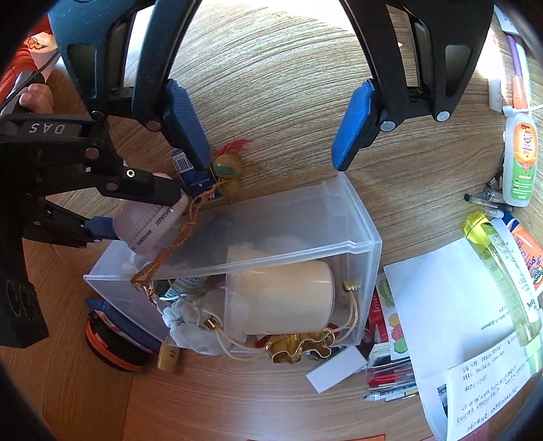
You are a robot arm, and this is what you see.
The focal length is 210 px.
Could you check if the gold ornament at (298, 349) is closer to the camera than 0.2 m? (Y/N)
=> Y.
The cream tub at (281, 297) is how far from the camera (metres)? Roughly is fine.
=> ~0.11 m.
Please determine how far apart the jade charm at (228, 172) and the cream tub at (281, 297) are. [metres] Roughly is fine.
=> ~0.09 m.
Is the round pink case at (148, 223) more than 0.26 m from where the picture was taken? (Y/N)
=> N.
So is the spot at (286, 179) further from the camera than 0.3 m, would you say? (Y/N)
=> N.
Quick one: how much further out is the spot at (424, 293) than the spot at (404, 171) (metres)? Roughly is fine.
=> ~0.03 m.
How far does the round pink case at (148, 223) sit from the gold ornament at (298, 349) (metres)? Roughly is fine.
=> ~0.13 m.
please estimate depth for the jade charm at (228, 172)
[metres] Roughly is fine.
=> ~0.14 m.
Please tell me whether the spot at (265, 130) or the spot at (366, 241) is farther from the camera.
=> The spot at (265, 130).
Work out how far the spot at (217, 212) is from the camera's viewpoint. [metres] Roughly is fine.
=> ~0.17 m.
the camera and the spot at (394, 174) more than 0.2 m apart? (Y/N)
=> N.
